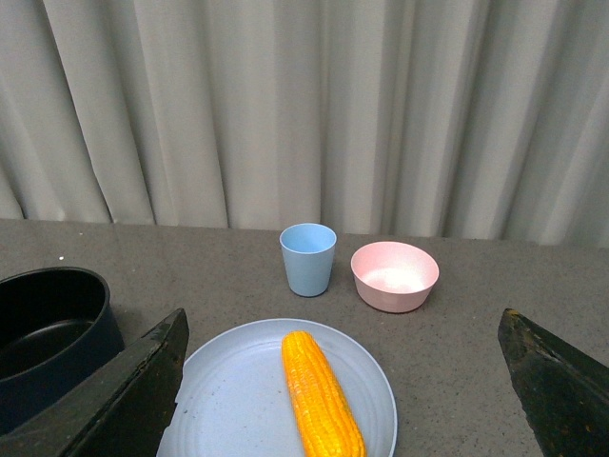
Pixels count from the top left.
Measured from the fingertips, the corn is 26.9 cm away.
